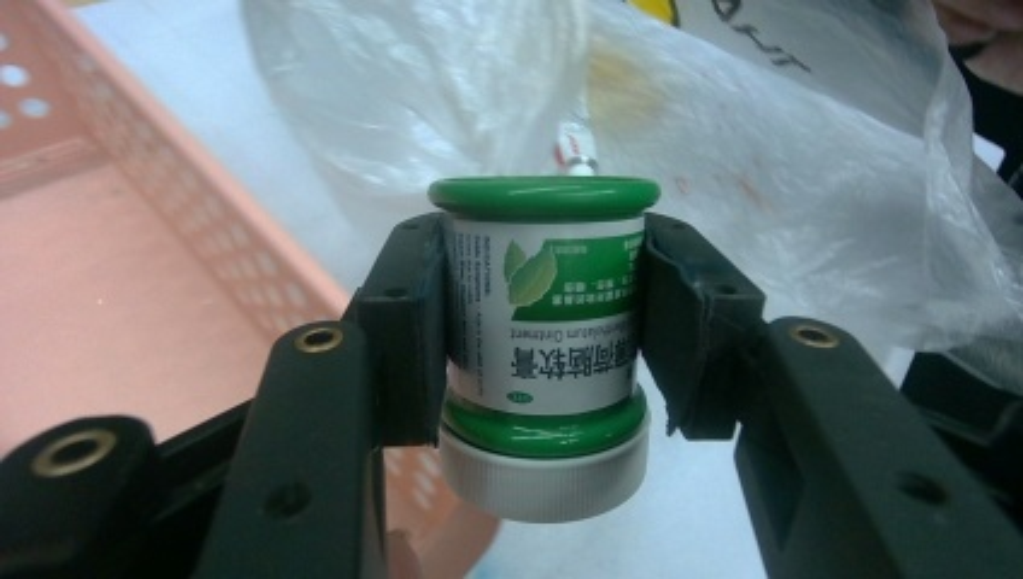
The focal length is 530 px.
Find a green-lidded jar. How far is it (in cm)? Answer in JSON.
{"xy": [544, 404], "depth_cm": 7.9}
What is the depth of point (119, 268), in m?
0.220
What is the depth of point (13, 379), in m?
0.188
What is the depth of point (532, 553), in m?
0.186
